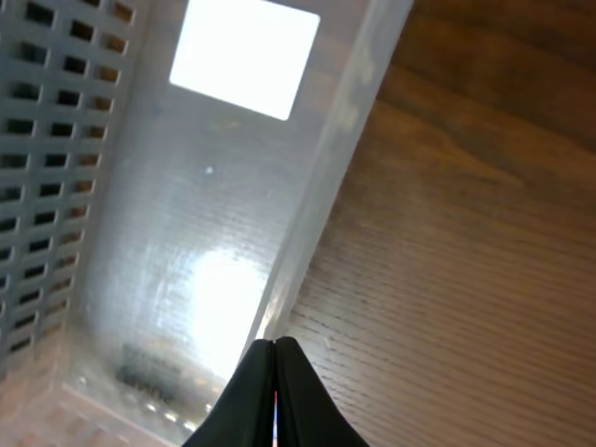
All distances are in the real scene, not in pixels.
**Question:** The point at (x=469, y=65) from the point at (x=452, y=375), distance?
**Answer:** Looks like 13.4cm.

**Question:** how far between the point at (x=390, y=152) and the point at (x=517, y=198)
**Answer:** Around 5.4cm.

**Question:** Which one is farther, camera-wise: the point at (x=517, y=198) or the point at (x=57, y=354)?
**Answer:** My answer is the point at (x=57, y=354).

**Question:** Quick check: how far is the point at (x=57, y=354) from the point at (x=90, y=108)?
**Answer:** Somewhere around 14.1cm.

**Question:** What's the distance from my viewpoint to the point at (x=469, y=65)?
**Answer:** About 16.4cm from the camera.

**Question:** Who is nearer to the camera, the point at (x=62, y=306) or the point at (x=390, y=152)?
**Answer:** the point at (x=390, y=152)

